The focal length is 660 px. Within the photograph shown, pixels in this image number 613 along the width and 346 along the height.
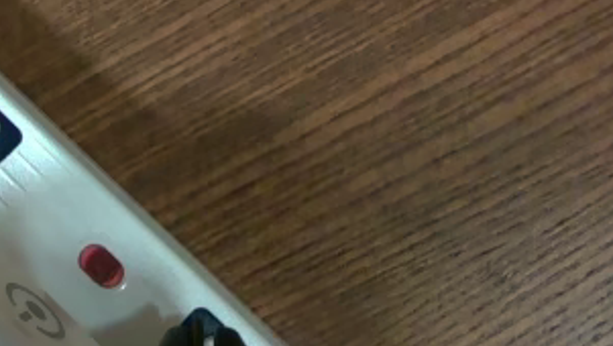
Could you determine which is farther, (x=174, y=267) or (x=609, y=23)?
(x=609, y=23)

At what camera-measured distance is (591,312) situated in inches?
5.29

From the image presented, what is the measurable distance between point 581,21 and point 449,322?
6.3cm

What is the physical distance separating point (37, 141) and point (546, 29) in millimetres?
97

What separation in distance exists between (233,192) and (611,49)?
0.253 ft

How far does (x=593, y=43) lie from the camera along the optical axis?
134 millimetres

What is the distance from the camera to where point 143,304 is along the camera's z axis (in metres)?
0.106

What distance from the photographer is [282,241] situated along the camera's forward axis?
0.128 metres

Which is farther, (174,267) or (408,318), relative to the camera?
(408,318)

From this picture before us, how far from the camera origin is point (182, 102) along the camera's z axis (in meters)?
0.126

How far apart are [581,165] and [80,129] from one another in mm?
96

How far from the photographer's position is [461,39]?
131mm

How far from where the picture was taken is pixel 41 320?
80mm

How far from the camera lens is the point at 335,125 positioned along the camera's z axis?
0.423 feet

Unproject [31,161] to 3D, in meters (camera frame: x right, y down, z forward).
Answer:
(-0.045, -0.002, 0.104)

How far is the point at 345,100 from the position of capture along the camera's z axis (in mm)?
129

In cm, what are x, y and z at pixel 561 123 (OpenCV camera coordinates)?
(4.7, -1.0, 13.4)

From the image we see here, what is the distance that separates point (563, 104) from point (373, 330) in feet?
0.183

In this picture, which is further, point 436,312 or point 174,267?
point 436,312

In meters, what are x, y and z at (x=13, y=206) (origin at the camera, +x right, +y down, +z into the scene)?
(-0.047, 0.006, 0.102)

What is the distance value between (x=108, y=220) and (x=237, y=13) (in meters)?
0.048
